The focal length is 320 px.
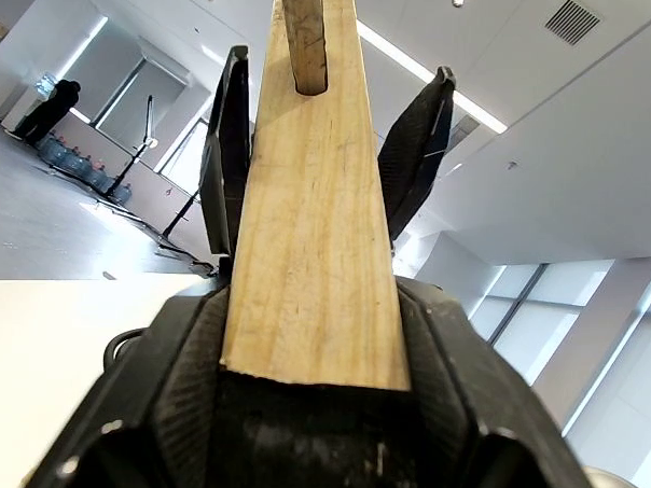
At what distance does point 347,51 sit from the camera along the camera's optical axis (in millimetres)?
135

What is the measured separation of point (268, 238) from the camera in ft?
0.293

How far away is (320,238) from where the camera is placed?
89 mm

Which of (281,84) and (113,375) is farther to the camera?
(281,84)

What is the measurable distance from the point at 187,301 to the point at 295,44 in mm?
90

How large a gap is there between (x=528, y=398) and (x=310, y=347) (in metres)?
0.046

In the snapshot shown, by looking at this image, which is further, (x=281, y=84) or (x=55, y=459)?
(x=281, y=84)

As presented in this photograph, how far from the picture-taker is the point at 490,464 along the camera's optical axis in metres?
0.060

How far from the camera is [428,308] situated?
7.0cm

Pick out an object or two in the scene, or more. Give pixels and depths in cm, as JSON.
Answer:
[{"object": "thin crossbar", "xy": [303, 40], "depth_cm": 11.1}]

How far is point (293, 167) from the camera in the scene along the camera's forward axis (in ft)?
0.340

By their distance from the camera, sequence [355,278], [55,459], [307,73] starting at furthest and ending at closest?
[307,73] → [355,278] → [55,459]

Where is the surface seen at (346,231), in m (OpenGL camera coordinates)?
(0.006, 0.003, -0.090)

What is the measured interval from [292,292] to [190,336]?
25 millimetres

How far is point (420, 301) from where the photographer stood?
0.239 ft

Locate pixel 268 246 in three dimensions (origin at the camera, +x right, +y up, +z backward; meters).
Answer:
(-0.015, -0.001, -0.088)

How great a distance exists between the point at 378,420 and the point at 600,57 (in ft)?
7.297

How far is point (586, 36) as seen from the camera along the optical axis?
61.87 inches
